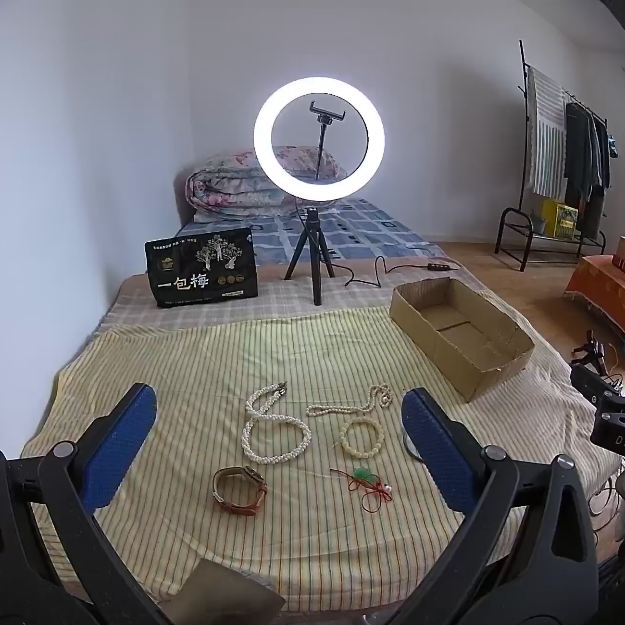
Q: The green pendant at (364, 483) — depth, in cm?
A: 27.9cm or so.
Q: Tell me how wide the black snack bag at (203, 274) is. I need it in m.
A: It measures about 0.149m.
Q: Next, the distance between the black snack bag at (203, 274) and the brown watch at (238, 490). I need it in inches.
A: About 17.7in apart.
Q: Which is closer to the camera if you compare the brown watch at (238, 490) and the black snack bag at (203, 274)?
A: The brown watch, I think.
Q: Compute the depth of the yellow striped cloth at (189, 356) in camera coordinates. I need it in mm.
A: The yellow striped cloth at (189, 356) sits about 484mm away.
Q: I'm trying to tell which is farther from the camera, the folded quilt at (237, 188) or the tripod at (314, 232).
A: The folded quilt is more distant.
